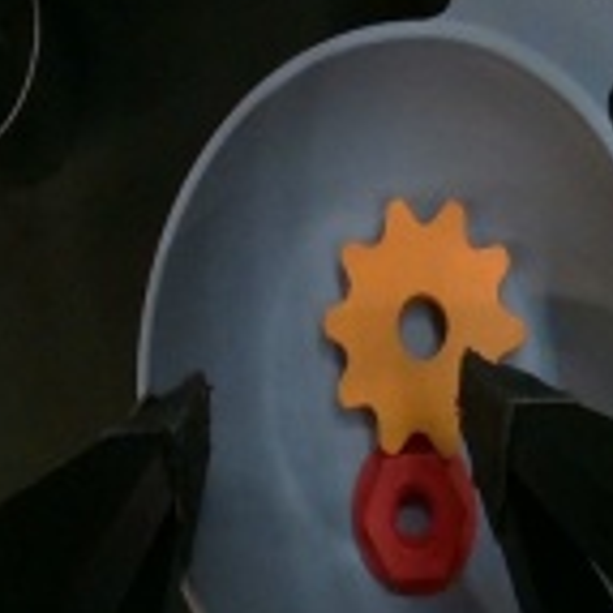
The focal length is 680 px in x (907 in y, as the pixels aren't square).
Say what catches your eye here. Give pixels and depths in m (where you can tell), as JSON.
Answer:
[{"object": "grey bowl", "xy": [250, 177]}, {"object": "yellow gear", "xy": [426, 315]}, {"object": "small red gear", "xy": [409, 529], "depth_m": 0.174}]

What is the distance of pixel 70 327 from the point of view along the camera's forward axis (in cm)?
22.3

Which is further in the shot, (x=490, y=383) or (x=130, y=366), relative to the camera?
(x=130, y=366)

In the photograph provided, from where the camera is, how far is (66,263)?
22.5cm

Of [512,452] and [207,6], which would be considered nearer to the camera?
[512,452]

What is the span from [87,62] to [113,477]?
0.161 meters

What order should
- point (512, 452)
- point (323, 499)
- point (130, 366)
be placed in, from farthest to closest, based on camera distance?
point (130, 366), point (323, 499), point (512, 452)

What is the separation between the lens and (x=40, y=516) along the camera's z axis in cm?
8.9

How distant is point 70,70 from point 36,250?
0.047 meters

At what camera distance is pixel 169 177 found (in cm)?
22.2

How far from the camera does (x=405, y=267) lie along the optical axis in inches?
6.85

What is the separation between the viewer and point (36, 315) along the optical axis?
0.225 m

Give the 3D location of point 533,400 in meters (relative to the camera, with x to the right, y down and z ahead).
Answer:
(0.040, 0.012, 0.117)

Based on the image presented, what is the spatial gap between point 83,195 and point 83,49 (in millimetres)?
38

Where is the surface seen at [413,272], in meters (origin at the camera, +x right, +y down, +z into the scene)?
(0.027, -0.007, 0.174)

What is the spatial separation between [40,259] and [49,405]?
3.7 centimetres

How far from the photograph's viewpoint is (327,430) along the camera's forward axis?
18.0 centimetres

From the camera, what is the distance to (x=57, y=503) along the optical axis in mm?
92
